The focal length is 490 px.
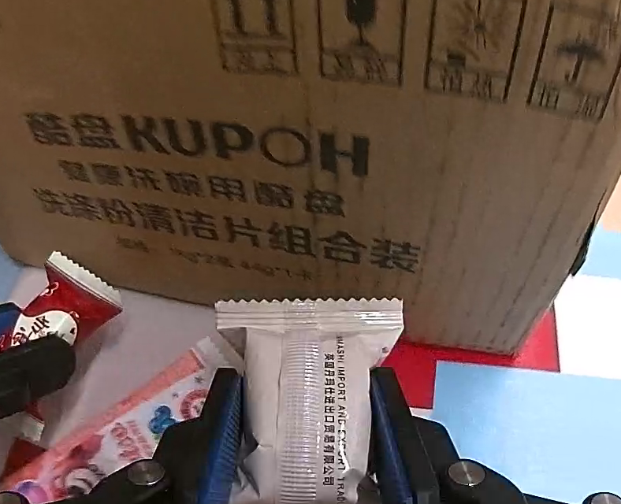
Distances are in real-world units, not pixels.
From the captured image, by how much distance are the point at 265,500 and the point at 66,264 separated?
100 mm

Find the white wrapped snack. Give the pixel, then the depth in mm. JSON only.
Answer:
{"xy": [309, 402], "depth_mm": 102}

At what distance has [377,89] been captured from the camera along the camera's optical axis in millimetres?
94

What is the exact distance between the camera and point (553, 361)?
166 mm

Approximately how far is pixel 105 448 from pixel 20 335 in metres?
0.046

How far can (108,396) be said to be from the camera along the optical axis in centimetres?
16.5

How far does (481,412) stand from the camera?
0.156 meters

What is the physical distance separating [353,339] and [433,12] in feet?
0.248

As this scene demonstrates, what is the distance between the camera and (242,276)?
0.163 metres

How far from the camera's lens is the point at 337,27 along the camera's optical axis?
85mm

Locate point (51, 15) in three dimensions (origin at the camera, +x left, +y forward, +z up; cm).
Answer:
(6.2, 9.4, 5.7)

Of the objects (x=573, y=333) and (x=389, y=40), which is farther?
(x=573, y=333)

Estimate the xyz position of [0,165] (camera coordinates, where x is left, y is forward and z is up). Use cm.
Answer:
(11.1, 14.7, 3.1)

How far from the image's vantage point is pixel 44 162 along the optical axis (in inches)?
5.47

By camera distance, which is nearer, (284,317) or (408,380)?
(284,317)

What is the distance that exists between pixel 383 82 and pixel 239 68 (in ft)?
0.101

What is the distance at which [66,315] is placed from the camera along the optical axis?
0.468 ft

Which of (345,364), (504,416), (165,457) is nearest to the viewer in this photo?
(165,457)
